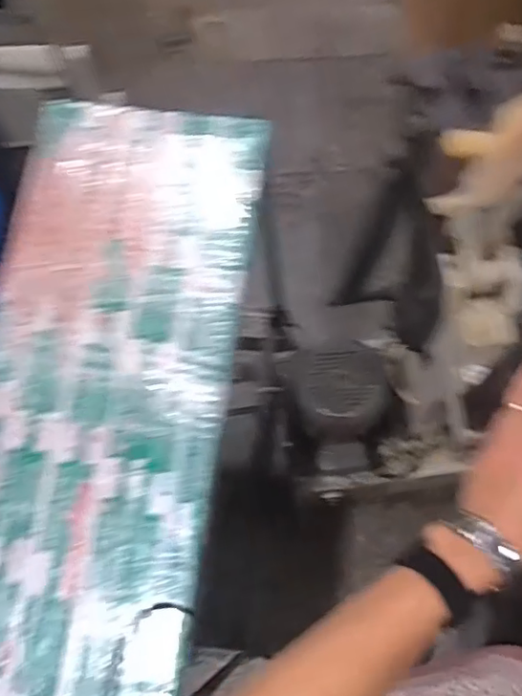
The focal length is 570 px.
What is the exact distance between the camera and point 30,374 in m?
0.778

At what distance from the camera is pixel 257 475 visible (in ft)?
4.320

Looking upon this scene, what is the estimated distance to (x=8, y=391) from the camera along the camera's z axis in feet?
2.524

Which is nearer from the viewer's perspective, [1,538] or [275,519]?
[1,538]

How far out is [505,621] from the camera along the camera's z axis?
1168 mm

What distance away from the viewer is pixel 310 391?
0.969 m

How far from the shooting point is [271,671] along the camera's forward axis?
1.054 feet

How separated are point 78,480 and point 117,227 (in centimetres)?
35.1

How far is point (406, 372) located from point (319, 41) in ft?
5.547

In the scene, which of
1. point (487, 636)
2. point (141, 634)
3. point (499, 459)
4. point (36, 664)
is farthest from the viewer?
point (487, 636)

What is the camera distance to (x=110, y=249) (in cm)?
84.5

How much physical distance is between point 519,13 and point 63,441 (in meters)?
1.223

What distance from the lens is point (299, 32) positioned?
236.0cm

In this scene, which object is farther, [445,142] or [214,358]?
[214,358]

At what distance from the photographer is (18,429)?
756 millimetres

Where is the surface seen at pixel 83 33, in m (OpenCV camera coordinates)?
(-0.511, -0.913, 1.939)

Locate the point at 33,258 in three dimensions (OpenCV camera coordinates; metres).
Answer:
(-0.299, -0.112, 0.837)

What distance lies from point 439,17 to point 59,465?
4.557 feet

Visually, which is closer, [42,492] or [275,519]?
[42,492]

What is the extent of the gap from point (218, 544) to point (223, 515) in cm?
6.6

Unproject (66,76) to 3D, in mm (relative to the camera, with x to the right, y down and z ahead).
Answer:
(-435, -608, 1490)

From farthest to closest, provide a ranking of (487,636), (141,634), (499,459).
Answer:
(487,636), (141,634), (499,459)

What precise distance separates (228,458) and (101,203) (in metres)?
0.672
